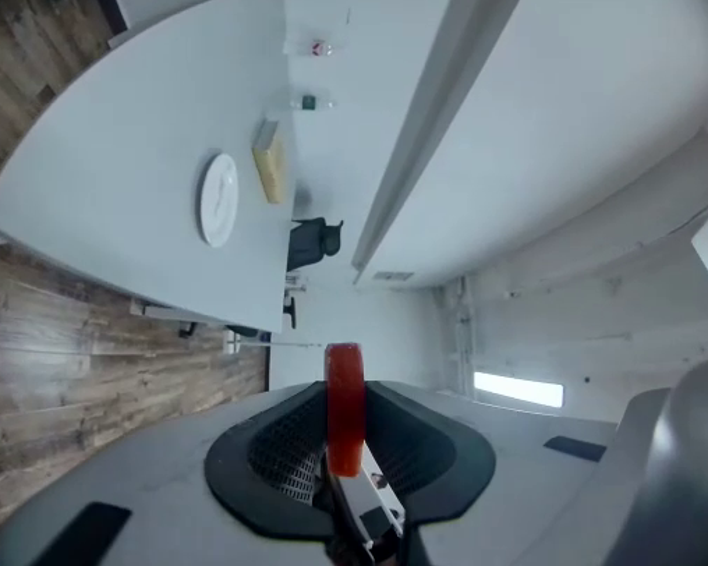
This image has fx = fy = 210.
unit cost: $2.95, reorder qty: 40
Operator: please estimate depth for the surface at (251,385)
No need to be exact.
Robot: 8 feet.
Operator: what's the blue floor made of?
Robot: It's brown and wood-look, not blue.
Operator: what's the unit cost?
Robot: The unit cost is $2.95.
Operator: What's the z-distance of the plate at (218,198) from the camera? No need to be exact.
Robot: 1 foot.
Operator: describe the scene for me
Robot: The view is turned sideways and shows a room with pale walls and a wood-look floor. A white table holds a plate, a yellowish block-like item and two clear bottles, with a dark office chair behind it. Dark gripper fingers with a red item between them are in the foreground.
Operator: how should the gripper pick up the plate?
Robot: Pinch it gently by the rim.
